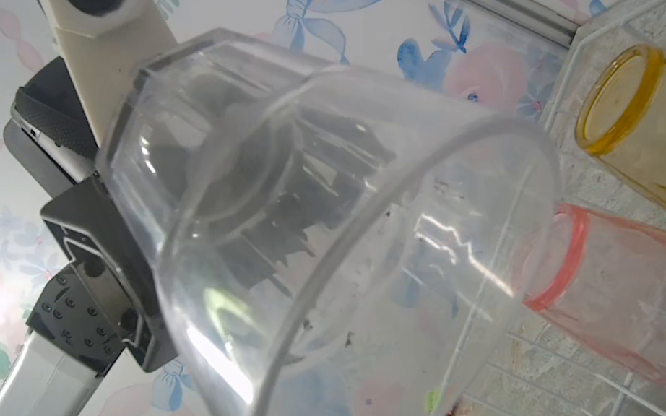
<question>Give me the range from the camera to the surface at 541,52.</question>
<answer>Looks like 76.4 centimeters.</answer>
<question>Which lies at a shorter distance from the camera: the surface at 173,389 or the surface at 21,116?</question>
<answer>Looks like the surface at 21,116.</answer>
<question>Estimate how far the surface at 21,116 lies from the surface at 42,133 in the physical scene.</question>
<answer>Estimated: 1.2 centimeters.</answer>
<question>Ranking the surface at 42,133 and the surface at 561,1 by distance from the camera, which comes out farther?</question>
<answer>The surface at 561,1, by depth.</answer>
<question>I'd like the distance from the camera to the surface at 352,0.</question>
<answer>Looks like 75.9 centimeters.</answer>
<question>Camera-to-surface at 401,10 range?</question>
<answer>The camera is 76.0 centimeters from the surface at 401,10.</answer>
